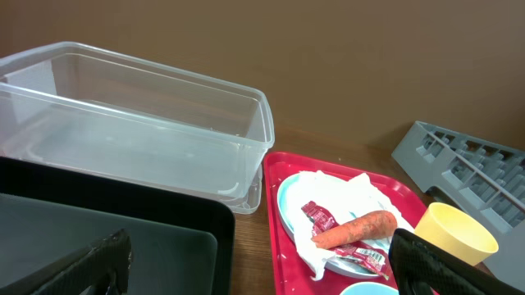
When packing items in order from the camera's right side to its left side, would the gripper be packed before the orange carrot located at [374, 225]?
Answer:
No.
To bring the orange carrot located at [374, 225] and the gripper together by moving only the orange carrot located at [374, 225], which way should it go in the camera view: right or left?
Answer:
Left.
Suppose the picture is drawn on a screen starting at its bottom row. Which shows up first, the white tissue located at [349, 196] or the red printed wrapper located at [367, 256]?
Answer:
The red printed wrapper.
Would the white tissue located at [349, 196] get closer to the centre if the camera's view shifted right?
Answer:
Yes.
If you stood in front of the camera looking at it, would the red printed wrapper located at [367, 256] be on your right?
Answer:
No.
